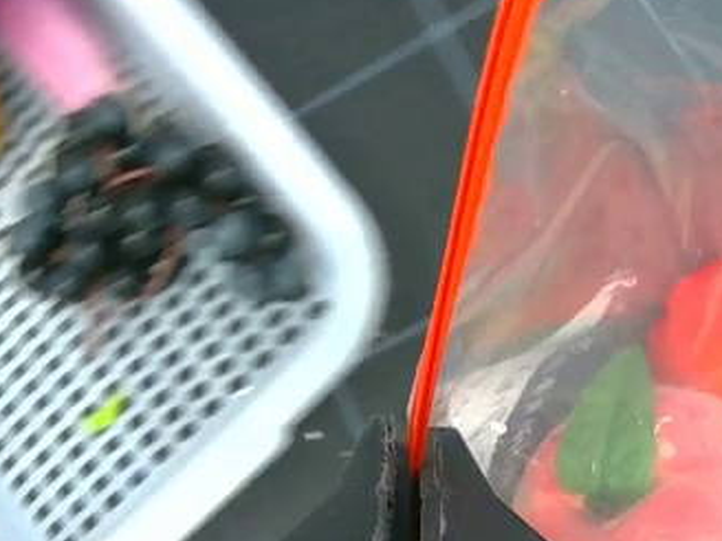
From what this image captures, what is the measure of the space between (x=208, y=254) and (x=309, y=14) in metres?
0.113

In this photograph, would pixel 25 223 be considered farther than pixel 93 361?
No

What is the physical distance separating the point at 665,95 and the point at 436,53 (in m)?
0.098

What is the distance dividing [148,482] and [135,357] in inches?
2.17

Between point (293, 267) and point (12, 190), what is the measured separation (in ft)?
0.499

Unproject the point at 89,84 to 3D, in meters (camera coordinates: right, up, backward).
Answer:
(-0.111, 0.076, -0.372)

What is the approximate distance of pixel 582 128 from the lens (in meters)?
0.319

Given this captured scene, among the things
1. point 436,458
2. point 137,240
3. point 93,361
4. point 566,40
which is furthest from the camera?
point 93,361

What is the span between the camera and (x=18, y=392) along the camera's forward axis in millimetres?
404

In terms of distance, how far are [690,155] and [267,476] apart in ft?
0.700

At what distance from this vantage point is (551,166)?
31.9 centimetres

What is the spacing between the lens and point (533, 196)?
0.318m

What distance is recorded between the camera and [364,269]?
0.836 feet

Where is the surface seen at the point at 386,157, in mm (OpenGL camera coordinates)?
(11, 47, -367)

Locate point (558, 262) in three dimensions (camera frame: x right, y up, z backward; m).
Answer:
(0.072, 0.003, -0.310)

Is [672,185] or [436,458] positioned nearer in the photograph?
[436,458]

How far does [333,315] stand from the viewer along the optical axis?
25.5 centimetres

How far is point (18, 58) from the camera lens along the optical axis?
38.8cm

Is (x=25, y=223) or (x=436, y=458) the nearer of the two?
(x=436, y=458)

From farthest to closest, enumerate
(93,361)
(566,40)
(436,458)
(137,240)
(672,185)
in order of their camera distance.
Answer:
(93,361), (137,240), (566,40), (672,185), (436,458)

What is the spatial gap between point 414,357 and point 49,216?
0.155 meters

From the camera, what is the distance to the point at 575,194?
314 millimetres

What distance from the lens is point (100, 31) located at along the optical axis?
0.380 meters
